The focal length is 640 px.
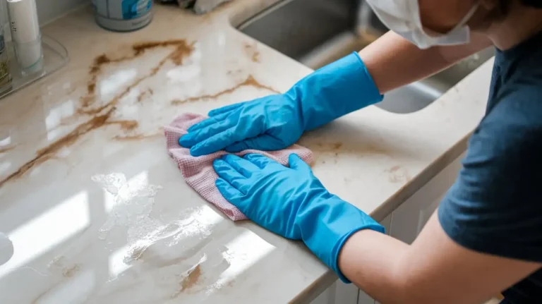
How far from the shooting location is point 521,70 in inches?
28.2

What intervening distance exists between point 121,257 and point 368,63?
1.69ft

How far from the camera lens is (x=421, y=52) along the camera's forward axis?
105cm

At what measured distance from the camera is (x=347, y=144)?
3.42 feet

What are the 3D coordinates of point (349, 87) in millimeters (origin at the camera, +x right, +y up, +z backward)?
(131, 108, -1067)

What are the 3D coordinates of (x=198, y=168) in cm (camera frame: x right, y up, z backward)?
(-11, -3, -99)

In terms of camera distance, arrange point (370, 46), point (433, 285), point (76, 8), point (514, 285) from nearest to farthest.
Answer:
1. point (433, 285)
2. point (514, 285)
3. point (370, 46)
4. point (76, 8)

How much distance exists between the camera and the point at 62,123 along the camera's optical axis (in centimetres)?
106

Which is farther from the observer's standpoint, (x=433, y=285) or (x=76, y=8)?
(x=76, y=8)

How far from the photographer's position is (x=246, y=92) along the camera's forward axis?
114 cm

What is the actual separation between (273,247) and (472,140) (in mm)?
309

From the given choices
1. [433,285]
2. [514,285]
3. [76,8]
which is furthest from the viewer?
[76,8]

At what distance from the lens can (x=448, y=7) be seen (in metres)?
0.69

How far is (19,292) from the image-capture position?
82 cm

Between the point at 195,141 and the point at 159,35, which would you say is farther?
the point at 159,35

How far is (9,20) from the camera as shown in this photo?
1.08m

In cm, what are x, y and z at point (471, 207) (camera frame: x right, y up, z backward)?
(22, -6, -69)

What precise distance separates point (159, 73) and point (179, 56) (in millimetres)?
64

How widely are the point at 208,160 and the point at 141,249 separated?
0.19m

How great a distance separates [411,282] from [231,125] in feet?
1.30

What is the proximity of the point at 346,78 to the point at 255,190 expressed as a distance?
28cm

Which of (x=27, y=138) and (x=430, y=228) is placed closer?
(x=430, y=228)

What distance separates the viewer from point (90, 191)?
0.95 metres
